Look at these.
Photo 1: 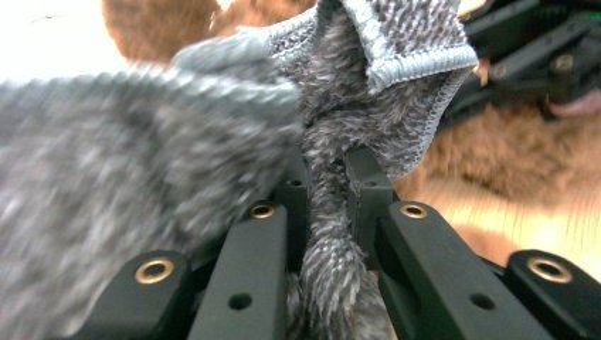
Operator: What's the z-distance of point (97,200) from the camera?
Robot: 8.2cm
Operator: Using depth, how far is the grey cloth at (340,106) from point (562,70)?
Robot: 11.0cm
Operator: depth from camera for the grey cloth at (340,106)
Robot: 10.5cm
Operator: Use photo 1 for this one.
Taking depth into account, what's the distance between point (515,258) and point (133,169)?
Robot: 9.3cm
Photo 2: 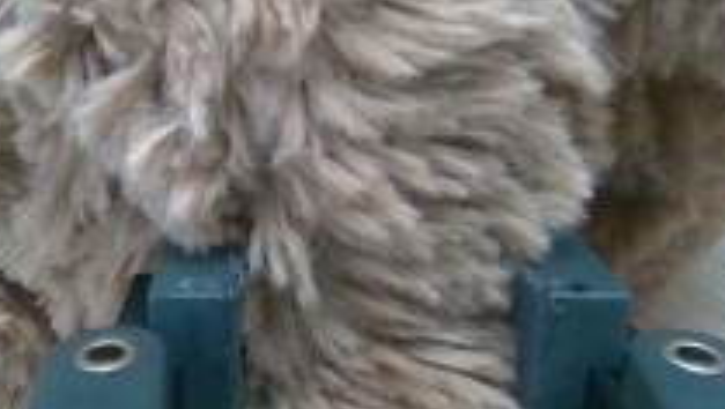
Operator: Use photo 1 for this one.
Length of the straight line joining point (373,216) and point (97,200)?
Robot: 7.4cm
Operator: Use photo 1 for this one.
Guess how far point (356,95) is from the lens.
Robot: 10.4cm
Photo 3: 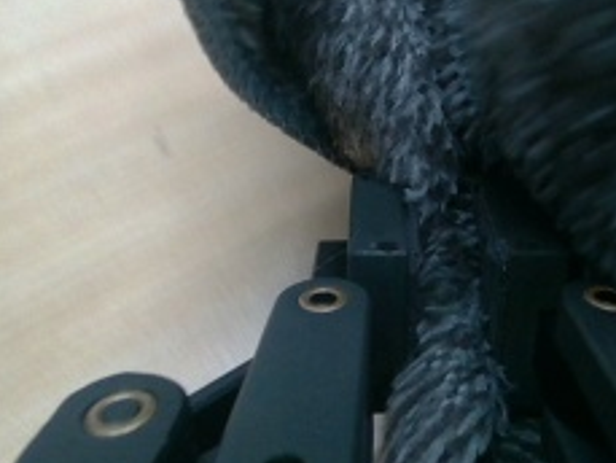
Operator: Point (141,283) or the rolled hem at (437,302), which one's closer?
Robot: the rolled hem at (437,302)
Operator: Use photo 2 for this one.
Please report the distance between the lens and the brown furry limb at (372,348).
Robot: 8.1cm
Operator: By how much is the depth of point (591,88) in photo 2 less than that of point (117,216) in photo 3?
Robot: 6.6cm
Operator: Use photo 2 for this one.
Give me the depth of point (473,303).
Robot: 8.2cm
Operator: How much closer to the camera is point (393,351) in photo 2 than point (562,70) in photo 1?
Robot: 5.5cm
